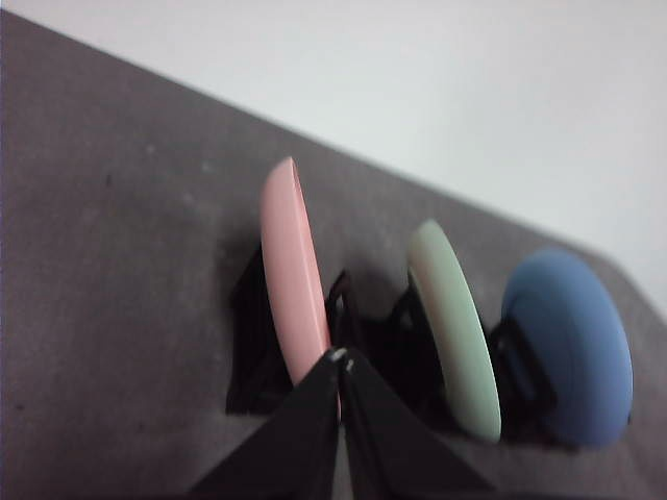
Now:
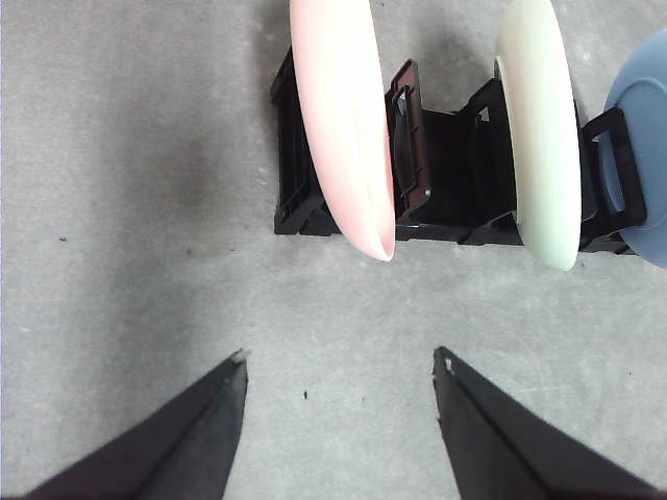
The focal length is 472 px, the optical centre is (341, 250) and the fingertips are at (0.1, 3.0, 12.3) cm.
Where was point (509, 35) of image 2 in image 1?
[416, 252]
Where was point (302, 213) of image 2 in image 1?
[254, 385]
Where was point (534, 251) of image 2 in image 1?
[465, 419]
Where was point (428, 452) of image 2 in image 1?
out of view
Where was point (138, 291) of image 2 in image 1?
[85, 460]
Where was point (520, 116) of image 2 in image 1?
[432, 302]
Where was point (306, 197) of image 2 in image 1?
[261, 361]
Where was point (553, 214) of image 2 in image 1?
[472, 375]
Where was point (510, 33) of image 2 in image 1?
[416, 250]
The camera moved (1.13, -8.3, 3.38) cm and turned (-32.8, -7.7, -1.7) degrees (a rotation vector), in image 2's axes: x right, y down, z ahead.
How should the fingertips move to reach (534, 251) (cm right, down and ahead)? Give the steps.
Match in image 1: (465, 419)
Lens distortion: small
Without the rotation = (465, 419) rotated by (32.8, 7.7, 1.7) degrees = (530, 146)
Parallax in y = 146 - 251 = -105 px
Pixels from centre = 146 - 250 = -104 px
Depth = (focal length × move down - pixels from centre × move ahead) / parallax = (472 × (-8.3) - (-104) × 3.38) / (-105) = (-3917.6 - (-351.52)) / (-105) = -3566.08 / (-105) = 34.0 cm
Right of the camera = (x - centre x) × depth / focal length = (534 - 341) × 34.0 / 472 = 13.9 cm
Down from the camera = (y - centre y) × depth / focal length = (251 - 250) × 34.0 / 472 = 0.1 cm
From the fingertips = (right, down, depth) - fingertips = (13.9, 0.1, 34.0) - (0.1, 3.0, 12.3) = (13.8, -2.9, 21.7) cm
If I closed now, would that point be between the fingertips? no
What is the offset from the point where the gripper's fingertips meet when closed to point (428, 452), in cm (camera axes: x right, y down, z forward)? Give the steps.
Match in image 1: out of view, so can't triangulate
Depth ≈ 34.4 cm
Right of the camera = (x - centre x) × depth / focal length = (428 - 341) × 34.4 / 472 = 6.3 cm
Down from the camera = (y - centre y) × depth / focal length = (452 - 250) × 34.4 / 472 = 14.7 cm
From the fingertips = (right, down, depth) - fingertips = (6.3, 14.7, 34.4) - (0.1, 3.0, 12.3) = (6.2, 11.7, 22.1) cm
If I closed now, would that point be between the fingertips? no
